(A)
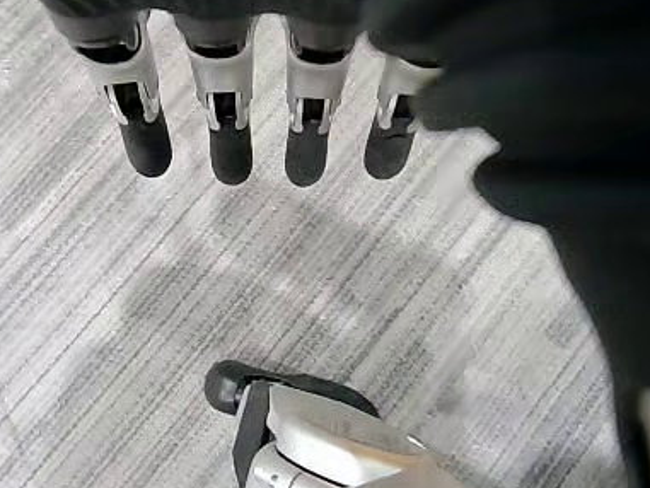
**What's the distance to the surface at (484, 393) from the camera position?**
557 millimeters.

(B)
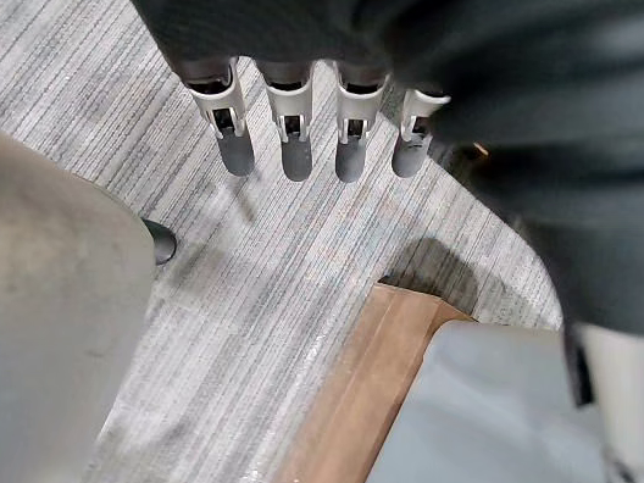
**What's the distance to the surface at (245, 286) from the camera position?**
588 millimeters.

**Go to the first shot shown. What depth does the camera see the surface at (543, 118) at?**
68 millimeters.

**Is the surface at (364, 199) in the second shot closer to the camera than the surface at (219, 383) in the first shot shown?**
No.

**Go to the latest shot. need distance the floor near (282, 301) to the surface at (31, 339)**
490 millimeters.

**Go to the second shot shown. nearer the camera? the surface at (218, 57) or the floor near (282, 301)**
The surface at (218, 57).

